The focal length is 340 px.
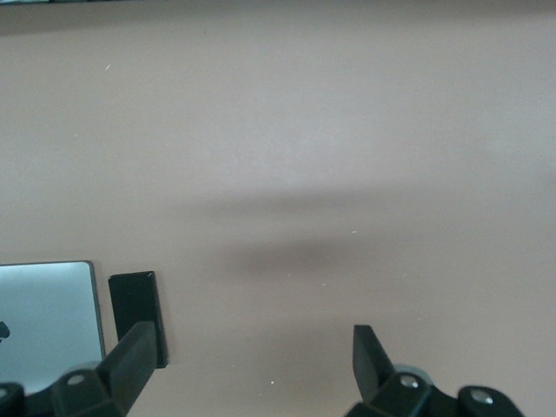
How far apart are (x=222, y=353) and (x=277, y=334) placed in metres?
0.093

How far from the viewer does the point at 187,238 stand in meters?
0.516

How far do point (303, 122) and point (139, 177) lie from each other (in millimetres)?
260

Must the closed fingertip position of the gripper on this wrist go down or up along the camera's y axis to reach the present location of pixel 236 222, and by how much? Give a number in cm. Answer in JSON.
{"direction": "up", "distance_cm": 4.0}

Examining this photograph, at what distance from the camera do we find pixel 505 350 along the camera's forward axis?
1.740 ft

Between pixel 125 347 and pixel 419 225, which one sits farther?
pixel 419 225

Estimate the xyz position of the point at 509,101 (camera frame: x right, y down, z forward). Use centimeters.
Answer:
(33.5, -15.9, 48.6)

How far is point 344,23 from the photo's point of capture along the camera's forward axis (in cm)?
47.6

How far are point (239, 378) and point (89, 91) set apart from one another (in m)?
0.499

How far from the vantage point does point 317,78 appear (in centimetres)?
48.6

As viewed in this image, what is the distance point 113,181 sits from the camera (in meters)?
0.507

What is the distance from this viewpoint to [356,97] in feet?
1.602

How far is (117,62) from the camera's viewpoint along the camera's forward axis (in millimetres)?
487

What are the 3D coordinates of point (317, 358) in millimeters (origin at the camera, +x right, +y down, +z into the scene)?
(60, 238, 535)

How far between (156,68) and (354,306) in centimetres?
46.6

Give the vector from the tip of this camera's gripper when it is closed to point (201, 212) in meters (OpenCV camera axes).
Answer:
(-0.109, -0.056, 0.347)

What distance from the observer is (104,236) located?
51.7 cm

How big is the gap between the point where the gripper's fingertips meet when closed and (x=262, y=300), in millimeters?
372

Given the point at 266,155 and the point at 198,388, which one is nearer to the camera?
the point at 266,155

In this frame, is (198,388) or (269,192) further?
(198,388)

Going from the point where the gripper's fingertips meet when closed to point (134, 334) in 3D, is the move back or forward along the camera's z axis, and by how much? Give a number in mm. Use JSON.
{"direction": "back", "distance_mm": 29}

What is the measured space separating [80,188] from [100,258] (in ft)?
0.365

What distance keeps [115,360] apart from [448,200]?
50.1 centimetres

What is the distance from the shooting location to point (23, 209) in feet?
1.685

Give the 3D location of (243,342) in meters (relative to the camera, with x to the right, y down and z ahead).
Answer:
(-0.058, 0.212, 0.534)

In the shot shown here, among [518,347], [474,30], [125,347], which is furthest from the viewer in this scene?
[518,347]

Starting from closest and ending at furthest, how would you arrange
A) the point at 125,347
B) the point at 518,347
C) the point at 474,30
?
the point at 125,347 < the point at 474,30 < the point at 518,347
